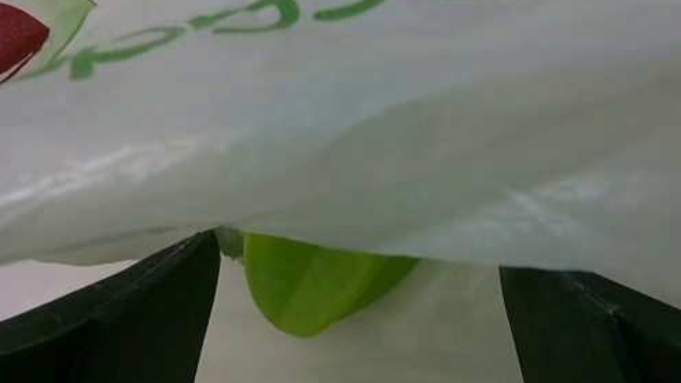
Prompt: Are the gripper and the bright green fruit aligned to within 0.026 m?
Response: no

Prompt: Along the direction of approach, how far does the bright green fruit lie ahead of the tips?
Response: about 0.012 m

